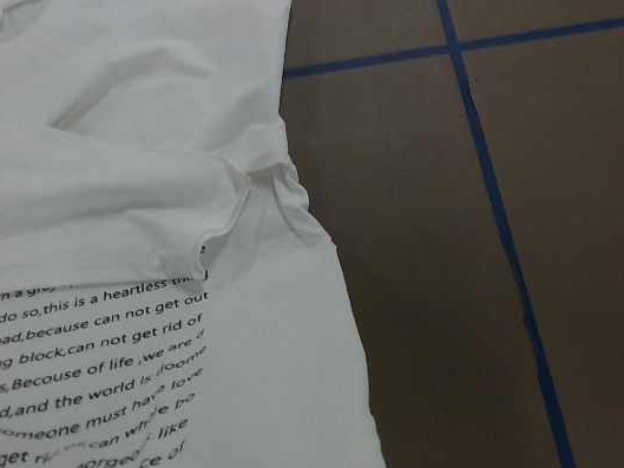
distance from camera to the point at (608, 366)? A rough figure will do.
Approx. 40 cm

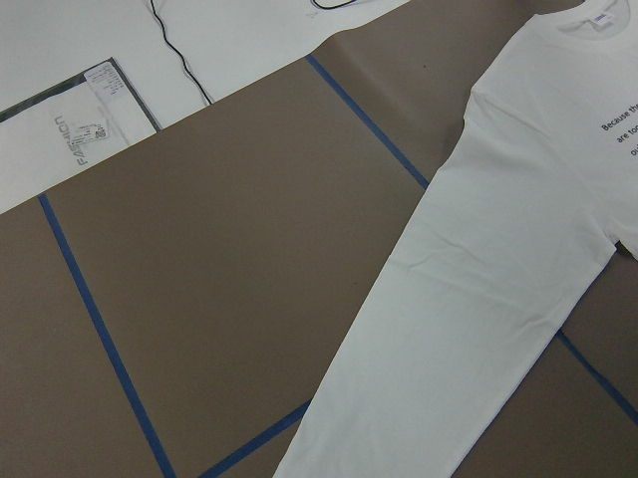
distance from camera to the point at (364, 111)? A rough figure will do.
Approx. 61 cm

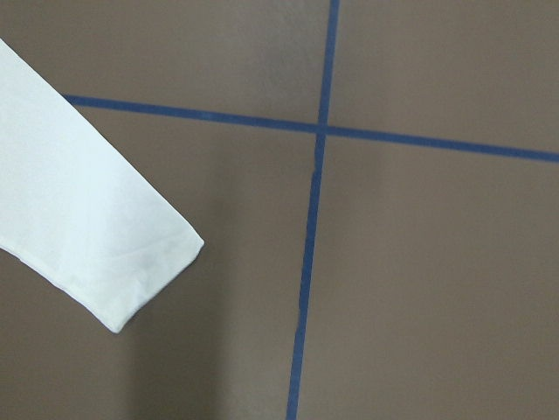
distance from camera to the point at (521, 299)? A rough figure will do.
Approx. 41 cm

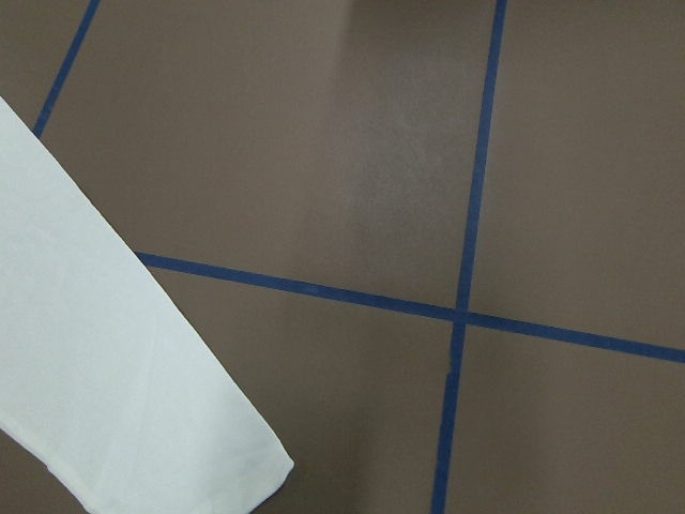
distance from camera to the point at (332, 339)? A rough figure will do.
Approx. 39 cm

